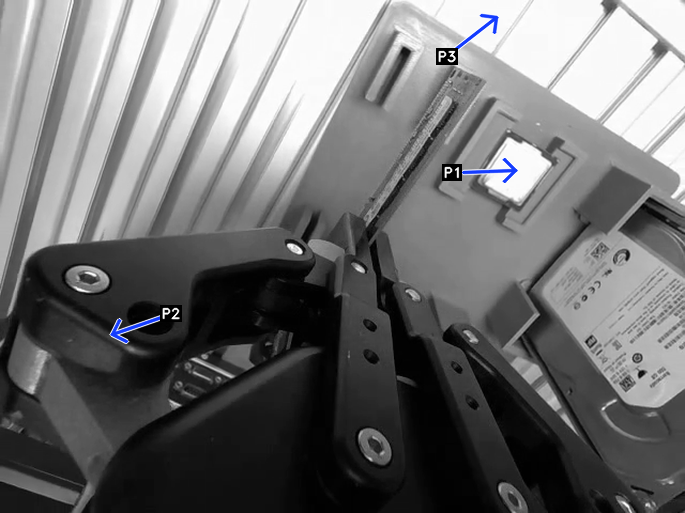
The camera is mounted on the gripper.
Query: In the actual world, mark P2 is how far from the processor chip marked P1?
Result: Roughly 232 mm.
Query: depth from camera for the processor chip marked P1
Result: 241 mm, roughly.
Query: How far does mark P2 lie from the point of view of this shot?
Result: 61 mm from the camera.
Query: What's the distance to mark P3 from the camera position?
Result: Approximately 221 mm.
